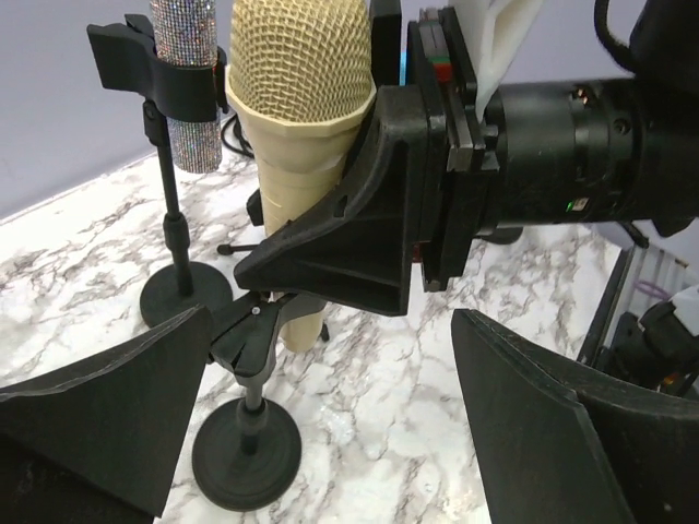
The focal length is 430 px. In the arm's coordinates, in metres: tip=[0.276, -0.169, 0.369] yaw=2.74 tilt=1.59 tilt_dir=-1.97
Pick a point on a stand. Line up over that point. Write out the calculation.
Stand: pixel (248, 452)
Going straight down, the gripper lands at: (285, 522)
Offset right in the picture ≈ -0.044 m
Offset up in the picture ≈ 0.056 m
Picture right, in the arm's axes = (cos(yaw), sin(yaw)) = (cos(2.74), sin(2.74)) = (-0.920, 0.391)
Picture up, in the arm's axes = (-sin(yaw), cos(yaw)) = (-0.391, -0.920)
Move = offset right × picture right + offset up × picture up = -0.044 × (-0.920, 0.391) + 0.056 × (-0.391, -0.920) = (0.019, -0.069) m
Goal = tip + move = (0.276, -0.169) + (0.019, -0.069) = (0.295, -0.238) m
Distance to move = √(0.019² + (-0.069)²) = 0.072 m
Lined up already (within 0.02 m)? 0.072 ≥ 0.02, so no
